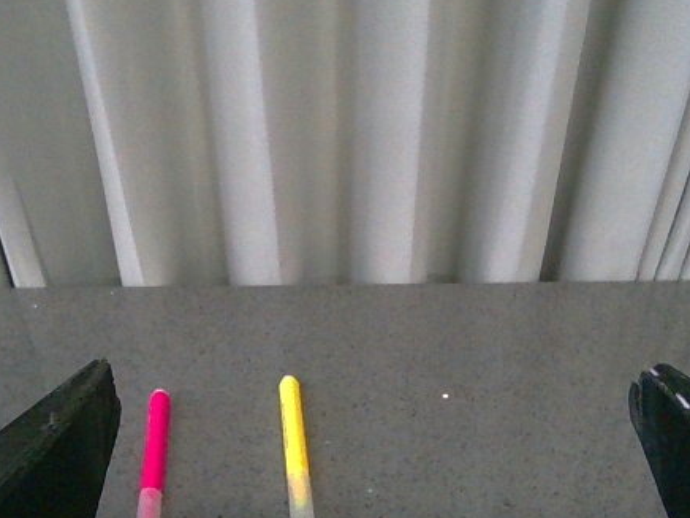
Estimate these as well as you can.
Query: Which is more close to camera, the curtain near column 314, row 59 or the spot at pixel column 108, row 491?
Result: the spot at pixel column 108, row 491
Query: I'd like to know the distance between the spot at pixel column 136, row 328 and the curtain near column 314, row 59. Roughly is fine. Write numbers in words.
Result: twelve inches
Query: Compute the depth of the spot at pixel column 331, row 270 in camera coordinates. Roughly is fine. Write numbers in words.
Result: twenty-eight inches
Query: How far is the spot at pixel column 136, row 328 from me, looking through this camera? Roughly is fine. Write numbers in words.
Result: twenty-four inches
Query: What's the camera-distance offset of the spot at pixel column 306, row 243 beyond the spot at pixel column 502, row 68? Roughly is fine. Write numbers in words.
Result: four inches
